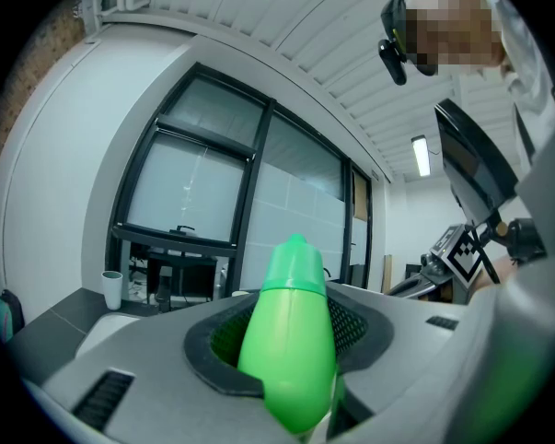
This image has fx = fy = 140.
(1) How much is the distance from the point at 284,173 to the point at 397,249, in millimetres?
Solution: Somewhere around 2939 mm.
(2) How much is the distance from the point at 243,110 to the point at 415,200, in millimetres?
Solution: Somewhere around 3669 mm.
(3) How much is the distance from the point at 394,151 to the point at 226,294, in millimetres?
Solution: Somewhere around 3333 mm.
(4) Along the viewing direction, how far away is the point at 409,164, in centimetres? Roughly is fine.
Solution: Roughly 210 cm.
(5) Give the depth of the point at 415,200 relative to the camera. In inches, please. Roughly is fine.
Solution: About 89 in from the camera.
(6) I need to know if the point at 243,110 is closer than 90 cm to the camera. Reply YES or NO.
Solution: NO
